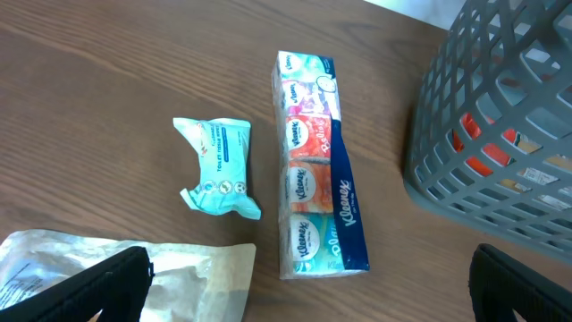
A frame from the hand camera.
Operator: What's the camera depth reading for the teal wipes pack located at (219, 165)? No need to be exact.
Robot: approximately 28 cm
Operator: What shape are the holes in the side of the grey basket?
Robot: The holes are pointed ovals, like diamonds with curved sides.
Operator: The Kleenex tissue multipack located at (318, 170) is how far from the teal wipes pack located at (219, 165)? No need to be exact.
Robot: approximately 10 cm
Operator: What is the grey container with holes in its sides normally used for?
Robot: Holding or storing items
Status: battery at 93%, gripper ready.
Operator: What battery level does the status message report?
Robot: The status message reports a battery level of 93%.
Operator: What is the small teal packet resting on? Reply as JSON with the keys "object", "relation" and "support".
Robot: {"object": "small teal packet", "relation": "on", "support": "brown wooden surface"}
